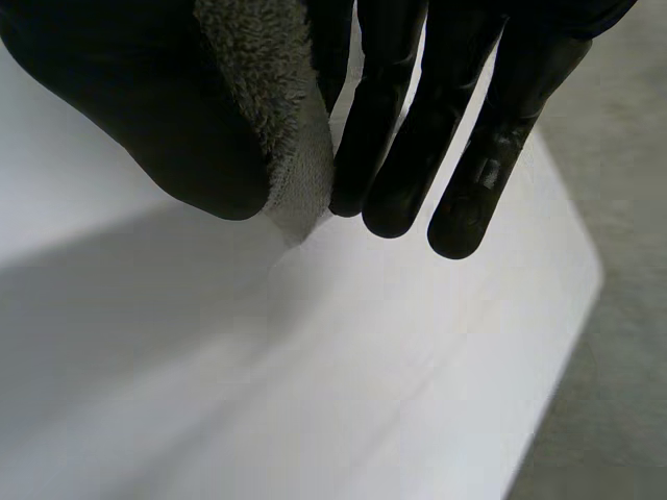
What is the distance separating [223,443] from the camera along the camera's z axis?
0.716 ft

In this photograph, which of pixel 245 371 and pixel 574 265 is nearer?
pixel 245 371

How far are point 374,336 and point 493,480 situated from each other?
170mm

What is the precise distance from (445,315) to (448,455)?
0.113 meters

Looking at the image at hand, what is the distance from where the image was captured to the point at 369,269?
1.058ft

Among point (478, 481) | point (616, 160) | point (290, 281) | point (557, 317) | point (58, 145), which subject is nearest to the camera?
point (58, 145)

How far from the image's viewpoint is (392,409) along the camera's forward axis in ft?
0.969

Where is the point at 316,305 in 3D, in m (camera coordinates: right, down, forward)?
(-0.009, 0.040, 0.281)

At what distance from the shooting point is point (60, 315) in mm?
189

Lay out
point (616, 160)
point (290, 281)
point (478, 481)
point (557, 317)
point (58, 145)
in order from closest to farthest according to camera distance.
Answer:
point (58, 145), point (290, 281), point (478, 481), point (557, 317), point (616, 160)

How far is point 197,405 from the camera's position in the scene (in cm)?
21.5

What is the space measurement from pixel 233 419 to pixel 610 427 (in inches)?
32.62

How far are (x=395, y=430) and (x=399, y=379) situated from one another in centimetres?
3.6

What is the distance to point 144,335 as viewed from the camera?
0.688ft

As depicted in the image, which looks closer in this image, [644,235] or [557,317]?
[557,317]

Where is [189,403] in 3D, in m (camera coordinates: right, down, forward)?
(-0.073, 0.082, 0.213)

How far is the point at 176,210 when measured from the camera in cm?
23.9

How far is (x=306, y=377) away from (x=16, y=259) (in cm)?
16.8

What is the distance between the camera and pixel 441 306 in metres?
0.363

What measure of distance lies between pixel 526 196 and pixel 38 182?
537 mm

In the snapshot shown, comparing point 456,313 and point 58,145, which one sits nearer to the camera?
point 58,145

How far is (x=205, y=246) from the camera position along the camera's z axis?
24.4 centimetres

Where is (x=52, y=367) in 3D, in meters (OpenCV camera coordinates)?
(-0.124, 0.054, 0.182)
